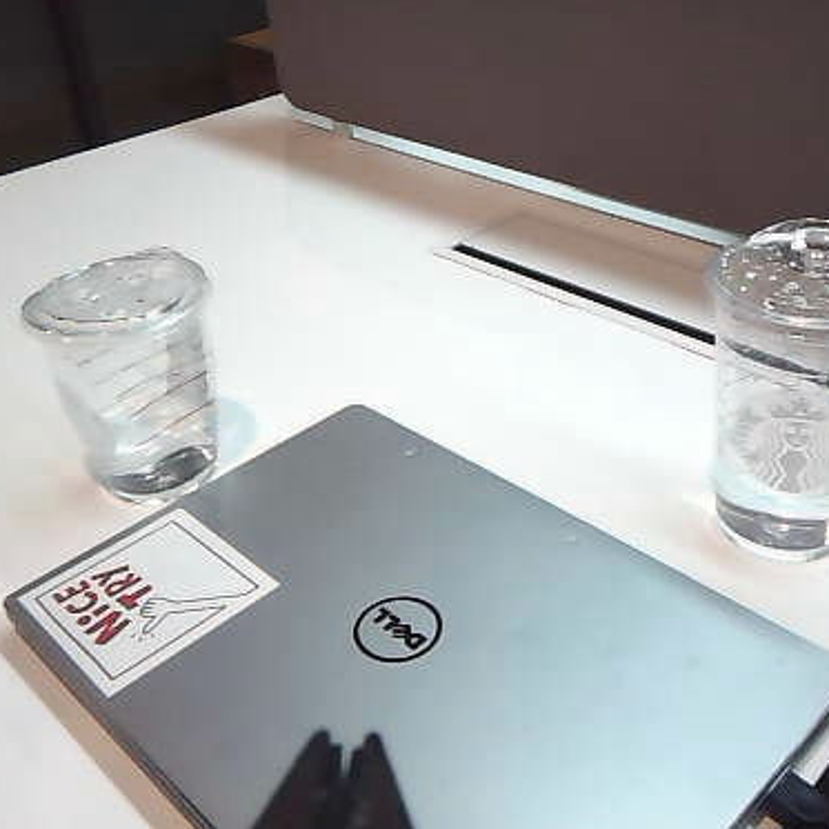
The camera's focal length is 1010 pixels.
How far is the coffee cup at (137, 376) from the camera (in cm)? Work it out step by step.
Physical size: about 8.3 cm
Endpoints: (67, 410), (208, 344)
Apparent size = sqrt((208 - 67)^2 + (410 - 344)^2) = 156 px
Depth = focal length * physical size / apparent size = 1010 * 8.3 / 156 = 53.7 cm
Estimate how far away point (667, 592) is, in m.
0.464
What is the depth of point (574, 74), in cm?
85.1
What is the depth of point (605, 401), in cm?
64.4
